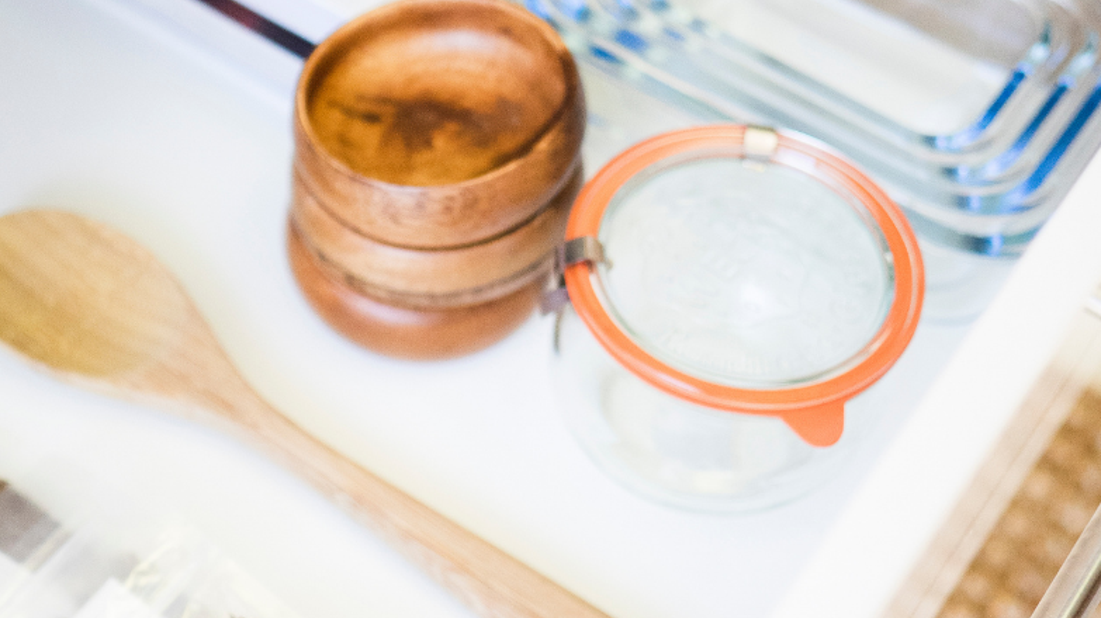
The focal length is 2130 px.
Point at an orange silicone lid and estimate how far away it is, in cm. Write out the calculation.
Position in the image: (774, 402)
Edges: (591, 180), (895, 360)
Size in the image = √((895 - 591)² + (360 - 180)²) = 353 px
Physical size ≈ 10.8 cm
Depth = focal length × physical size / size in the image = 2130 × 10.8 / 353 = 65.2 cm
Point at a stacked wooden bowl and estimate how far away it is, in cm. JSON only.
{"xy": [432, 173], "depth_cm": 69.1}
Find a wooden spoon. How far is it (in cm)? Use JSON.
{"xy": [189, 374], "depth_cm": 72.0}
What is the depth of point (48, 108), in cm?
80.5
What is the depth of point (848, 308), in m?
0.69
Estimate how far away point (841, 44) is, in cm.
82.6
